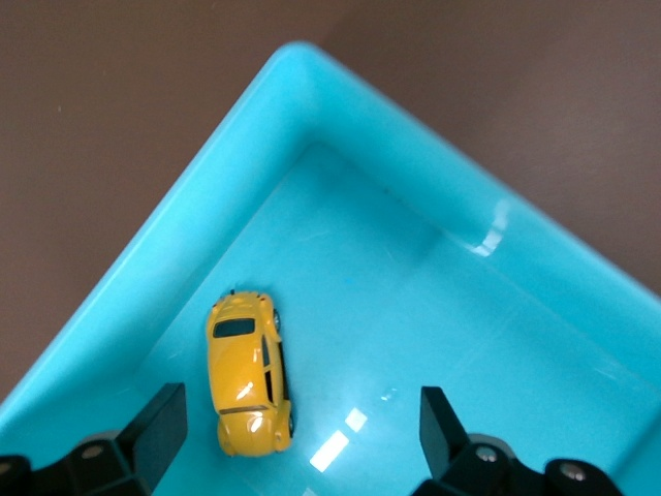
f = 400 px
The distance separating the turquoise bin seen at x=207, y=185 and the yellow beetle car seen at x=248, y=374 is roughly 11.5 cm.
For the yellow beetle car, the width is 4.8 cm.
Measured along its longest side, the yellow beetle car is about 10.6 cm.
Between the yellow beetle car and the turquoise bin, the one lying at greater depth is the yellow beetle car.
